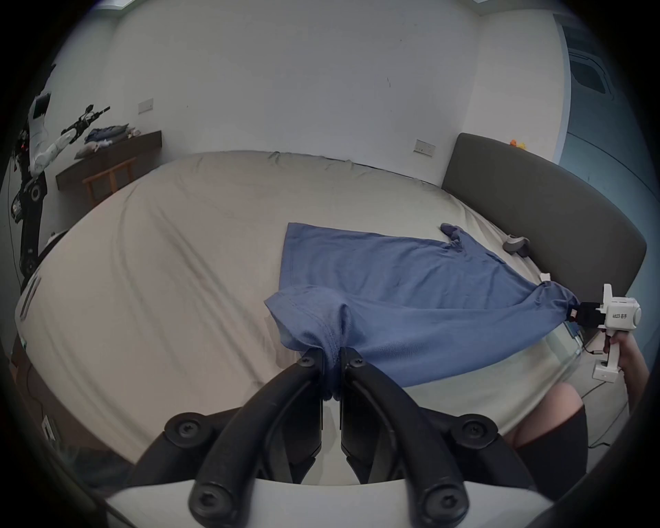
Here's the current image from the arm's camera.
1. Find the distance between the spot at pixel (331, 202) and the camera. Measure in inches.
Around 23.1 in
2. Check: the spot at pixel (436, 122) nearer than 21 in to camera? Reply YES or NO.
NO
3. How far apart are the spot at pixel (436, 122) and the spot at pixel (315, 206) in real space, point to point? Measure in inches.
Around 51.2 in
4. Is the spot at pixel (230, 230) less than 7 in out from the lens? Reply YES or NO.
NO
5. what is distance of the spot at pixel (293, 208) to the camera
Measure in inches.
Around 20.0 in
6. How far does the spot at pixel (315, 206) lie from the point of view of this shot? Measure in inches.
Around 21.4 in
